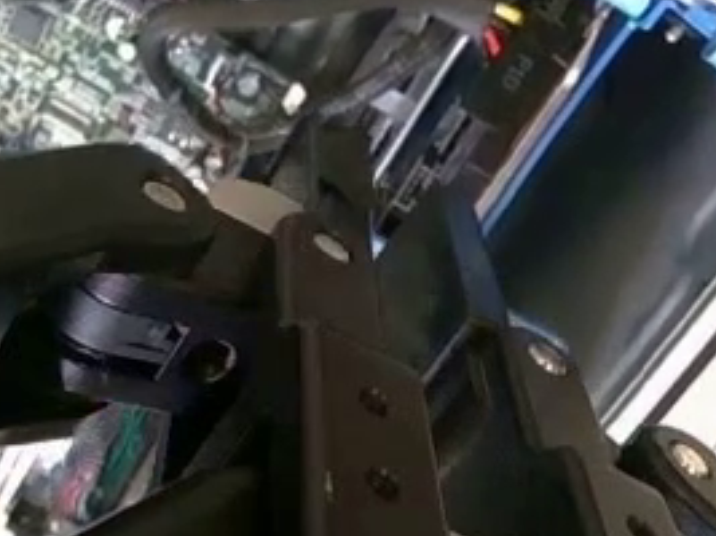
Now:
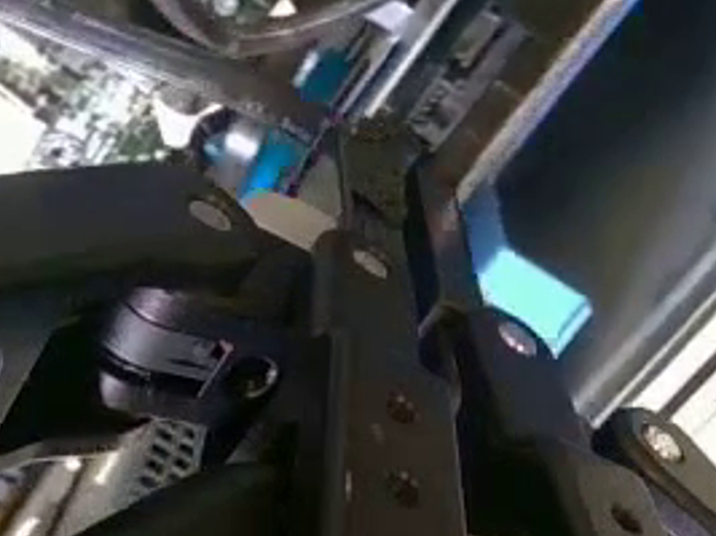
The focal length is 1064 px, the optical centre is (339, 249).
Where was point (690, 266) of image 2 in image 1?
[656, 308]
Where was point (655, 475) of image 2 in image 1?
on the gripper
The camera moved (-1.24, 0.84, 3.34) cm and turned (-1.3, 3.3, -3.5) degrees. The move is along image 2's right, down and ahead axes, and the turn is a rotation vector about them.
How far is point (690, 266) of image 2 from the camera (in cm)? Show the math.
Same point in image 1: (656, 308)
Lens distortion: small
Without the rotation = (656, 308) rotated by (1.3, -3.3, 3.5) degrees = (587, 300)
Disparity in x = 587 - 690 = -103 px
Pixels from centre = 587 - 339 = 248 px
Depth = (focal length * move right - pixels from centre * move ahead) / disparity = (1064 * (-1.24) - 248 * 3.34) / (-103) = (-1319.36 - 828.32) / (-103) = -2147.68 / (-103) = 20.9 cm
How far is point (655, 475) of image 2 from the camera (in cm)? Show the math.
Same point in image 1: it moves with the camera, so can't triangulate
Depth by eye ~ 10.9 cm
